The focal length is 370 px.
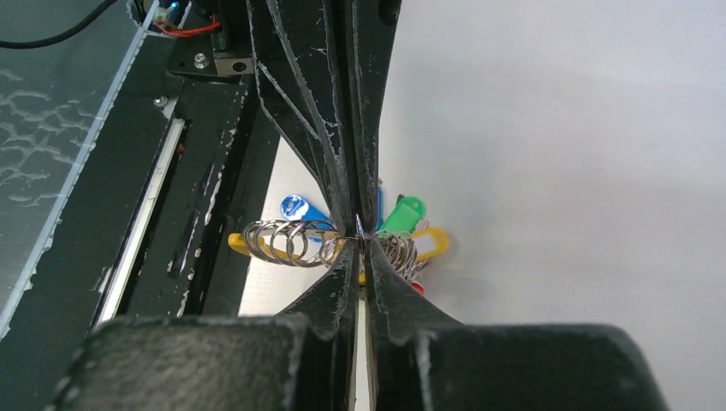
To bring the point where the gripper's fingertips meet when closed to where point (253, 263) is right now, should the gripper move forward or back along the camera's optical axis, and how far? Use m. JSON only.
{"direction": "forward", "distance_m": 0.138}

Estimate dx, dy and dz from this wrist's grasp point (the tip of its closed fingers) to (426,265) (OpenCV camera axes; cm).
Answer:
(4.9, 2.9, 13.7)

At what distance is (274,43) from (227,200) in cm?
21.0

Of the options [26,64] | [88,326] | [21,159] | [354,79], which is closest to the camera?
[354,79]

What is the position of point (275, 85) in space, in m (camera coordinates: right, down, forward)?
(-0.037, -0.049, 0.148)

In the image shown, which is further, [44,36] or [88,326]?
[44,36]

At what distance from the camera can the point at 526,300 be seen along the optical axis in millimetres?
278

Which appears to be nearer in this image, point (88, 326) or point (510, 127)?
point (88, 326)

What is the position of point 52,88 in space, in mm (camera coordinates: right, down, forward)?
(-294, -110, 341)

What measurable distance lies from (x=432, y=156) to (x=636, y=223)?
0.177m

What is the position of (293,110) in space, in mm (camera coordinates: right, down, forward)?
(-29, -38, 147)

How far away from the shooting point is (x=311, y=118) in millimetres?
135

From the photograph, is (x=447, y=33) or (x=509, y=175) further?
(x=447, y=33)

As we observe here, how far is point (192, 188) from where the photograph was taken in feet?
1.010

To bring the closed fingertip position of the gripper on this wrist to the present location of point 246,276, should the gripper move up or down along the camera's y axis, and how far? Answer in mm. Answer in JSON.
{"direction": "down", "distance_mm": 37}

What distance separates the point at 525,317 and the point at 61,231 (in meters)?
0.366

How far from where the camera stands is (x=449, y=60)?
36.6cm

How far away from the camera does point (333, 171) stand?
0.445 feet

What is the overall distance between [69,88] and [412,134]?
1.058ft

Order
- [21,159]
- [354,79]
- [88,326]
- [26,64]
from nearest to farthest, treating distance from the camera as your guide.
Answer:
[354,79] < [88,326] < [21,159] < [26,64]

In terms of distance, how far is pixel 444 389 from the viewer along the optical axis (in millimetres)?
30

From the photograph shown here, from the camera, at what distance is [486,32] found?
0.380m

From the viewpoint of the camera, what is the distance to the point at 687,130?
338mm

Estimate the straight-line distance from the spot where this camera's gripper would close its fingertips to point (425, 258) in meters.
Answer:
0.141

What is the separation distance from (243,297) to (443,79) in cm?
26.7

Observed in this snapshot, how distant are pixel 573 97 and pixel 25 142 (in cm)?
50.0

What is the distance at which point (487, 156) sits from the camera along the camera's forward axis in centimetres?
32.5
